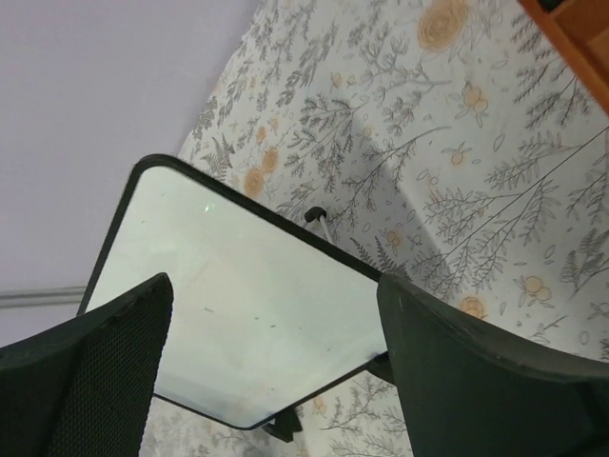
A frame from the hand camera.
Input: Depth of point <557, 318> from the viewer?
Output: 24.5 cm
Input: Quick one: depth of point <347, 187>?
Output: 37.5 cm
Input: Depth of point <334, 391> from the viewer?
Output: 37.8 cm
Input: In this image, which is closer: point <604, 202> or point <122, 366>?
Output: point <122, 366>
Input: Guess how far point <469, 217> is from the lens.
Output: 28.7 cm
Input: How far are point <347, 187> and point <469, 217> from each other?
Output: 11.8 cm
